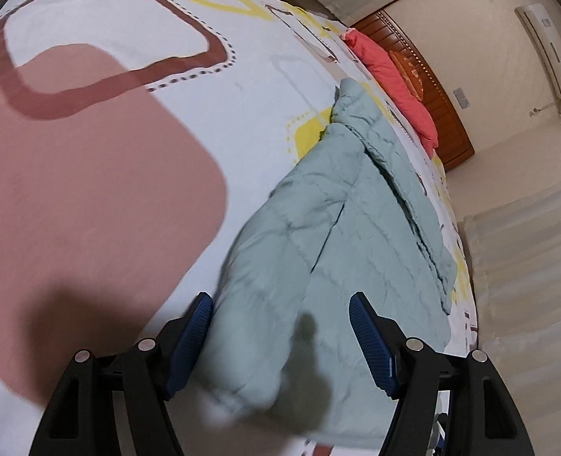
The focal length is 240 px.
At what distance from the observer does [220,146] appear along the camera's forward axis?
15.8 cm

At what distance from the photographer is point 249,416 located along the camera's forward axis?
0.333 ft

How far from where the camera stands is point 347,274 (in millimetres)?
189

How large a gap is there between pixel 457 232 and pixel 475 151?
1.062m

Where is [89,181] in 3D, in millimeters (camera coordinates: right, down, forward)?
(-95, -24, 90)

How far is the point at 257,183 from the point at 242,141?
0.037 metres

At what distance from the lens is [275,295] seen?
0.131 meters

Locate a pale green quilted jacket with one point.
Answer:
[344, 234]

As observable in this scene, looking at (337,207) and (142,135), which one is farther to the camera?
(337,207)

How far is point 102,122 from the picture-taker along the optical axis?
0.332 ft

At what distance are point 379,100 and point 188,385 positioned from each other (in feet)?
2.990

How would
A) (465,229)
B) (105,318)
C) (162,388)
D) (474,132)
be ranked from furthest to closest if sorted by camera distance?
(474,132), (465,229), (105,318), (162,388)

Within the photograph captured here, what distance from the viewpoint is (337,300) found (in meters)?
0.170

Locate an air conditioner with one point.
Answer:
(547, 46)

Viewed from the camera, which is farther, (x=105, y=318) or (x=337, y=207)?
(x=337, y=207)

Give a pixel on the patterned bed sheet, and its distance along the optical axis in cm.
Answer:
(98,202), 9.2 cm

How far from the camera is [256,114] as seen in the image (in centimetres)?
19.7

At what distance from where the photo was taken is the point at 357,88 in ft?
1.184

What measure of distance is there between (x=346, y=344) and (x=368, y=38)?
1.663m

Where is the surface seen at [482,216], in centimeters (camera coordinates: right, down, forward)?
(114.5, -7.7, 101.1)
